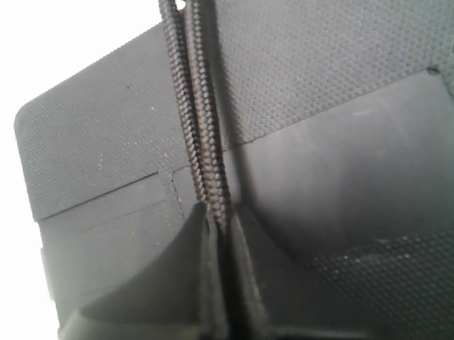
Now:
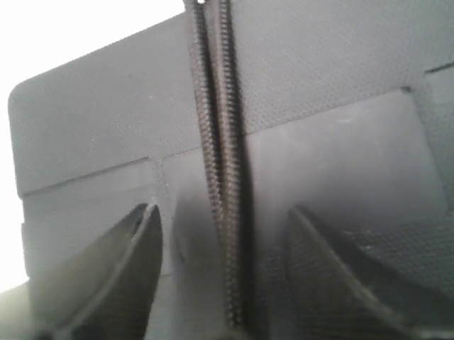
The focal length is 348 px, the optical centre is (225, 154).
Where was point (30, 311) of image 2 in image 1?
on the gripper
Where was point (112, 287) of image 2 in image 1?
on the gripper
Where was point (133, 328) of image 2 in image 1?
on the gripper
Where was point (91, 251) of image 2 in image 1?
on the gripper
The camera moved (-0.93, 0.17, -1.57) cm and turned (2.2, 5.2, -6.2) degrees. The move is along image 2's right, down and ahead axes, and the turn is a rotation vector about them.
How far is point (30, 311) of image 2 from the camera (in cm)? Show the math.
Match in image 1: it moves with the camera, so can't triangulate
Depth by eye ≈ 5.4 cm
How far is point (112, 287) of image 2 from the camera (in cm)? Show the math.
Match in image 1: it moves with the camera, so can't triangulate
Depth by eye ≈ 7.3 cm
